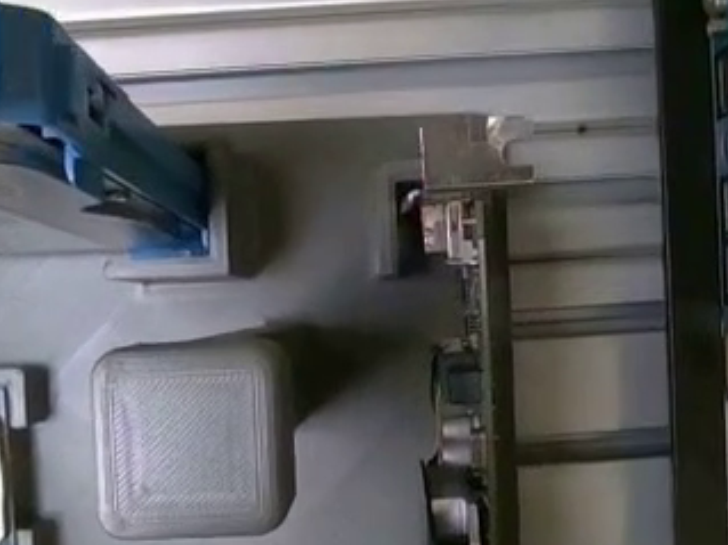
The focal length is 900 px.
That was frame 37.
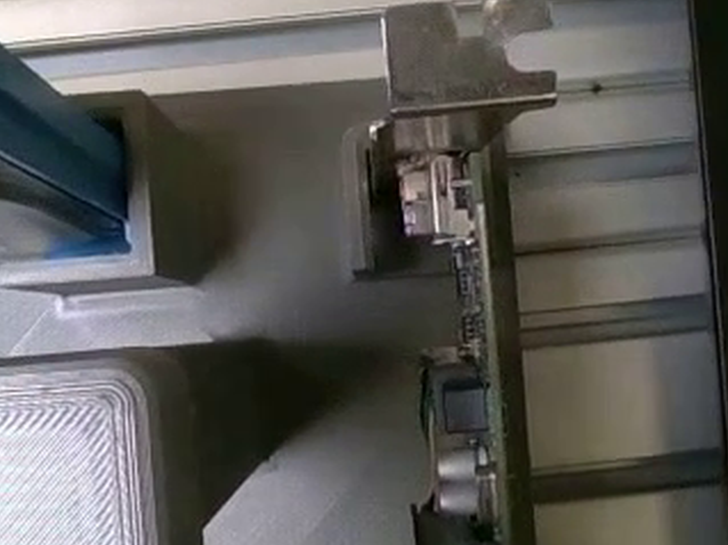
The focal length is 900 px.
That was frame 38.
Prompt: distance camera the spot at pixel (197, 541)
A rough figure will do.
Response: about 9 centimetres

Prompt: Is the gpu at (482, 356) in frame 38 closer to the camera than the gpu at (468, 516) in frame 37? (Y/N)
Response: Y

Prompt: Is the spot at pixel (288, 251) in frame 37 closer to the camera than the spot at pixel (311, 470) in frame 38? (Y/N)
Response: N

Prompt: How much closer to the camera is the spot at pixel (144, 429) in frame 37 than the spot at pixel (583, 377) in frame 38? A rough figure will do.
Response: 9 centimetres

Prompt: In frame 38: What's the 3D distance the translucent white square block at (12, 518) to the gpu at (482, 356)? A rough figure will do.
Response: about 9 centimetres

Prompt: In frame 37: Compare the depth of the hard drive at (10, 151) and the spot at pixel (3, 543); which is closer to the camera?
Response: the hard drive at (10, 151)

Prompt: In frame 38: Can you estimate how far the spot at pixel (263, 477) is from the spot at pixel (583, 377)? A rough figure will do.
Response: about 8 centimetres

